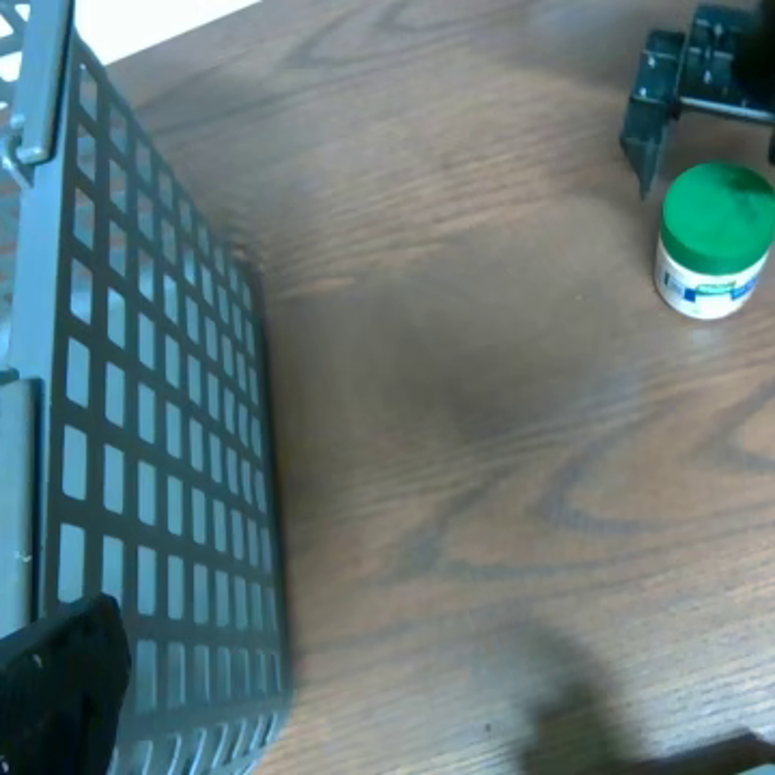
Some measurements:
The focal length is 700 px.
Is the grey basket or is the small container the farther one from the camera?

The small container is the more distant one.

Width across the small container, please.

About 60mm, judging by the image.

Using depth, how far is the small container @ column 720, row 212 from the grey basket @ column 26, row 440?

~354mm

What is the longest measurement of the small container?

My estimate is 99mm.

